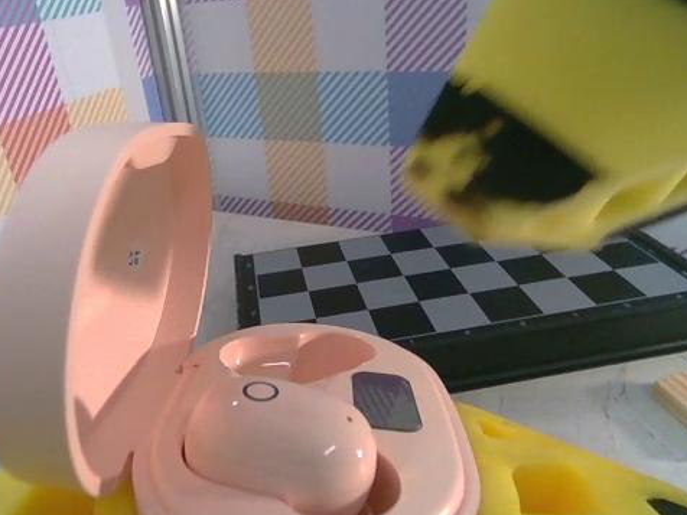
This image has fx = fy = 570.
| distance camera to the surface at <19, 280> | 0.045 metres |
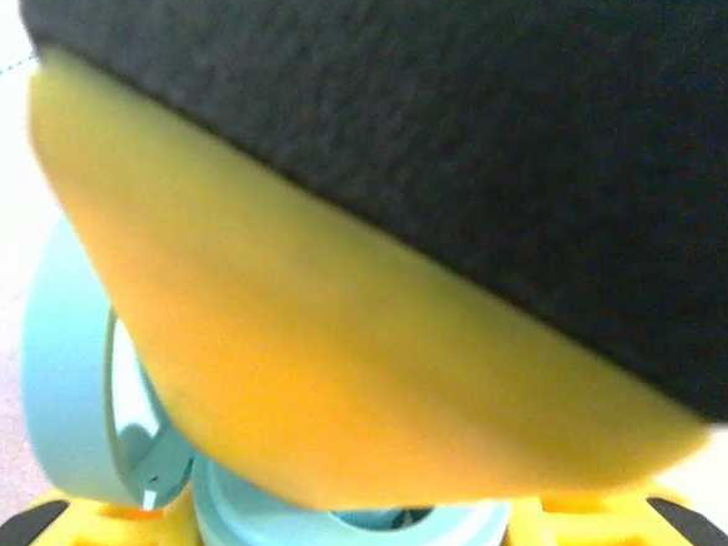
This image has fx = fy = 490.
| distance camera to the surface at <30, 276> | 0.279 metres |
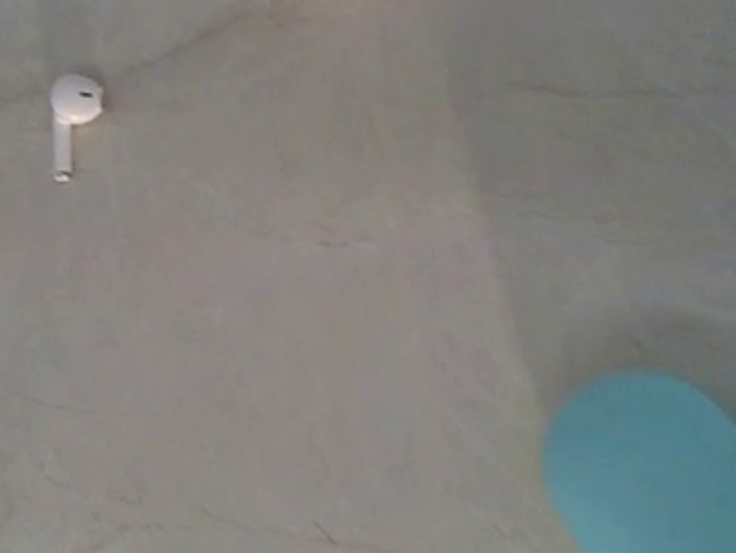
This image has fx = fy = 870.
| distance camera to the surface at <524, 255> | 0.226 metres |
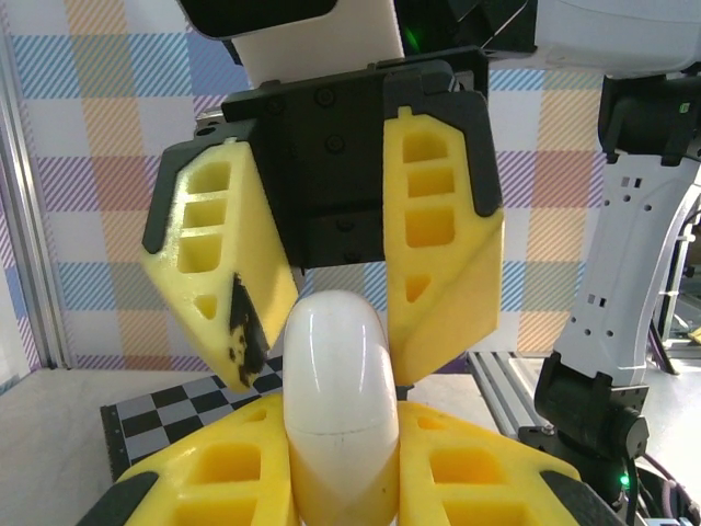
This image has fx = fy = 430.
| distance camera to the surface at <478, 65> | 0.134 metres |
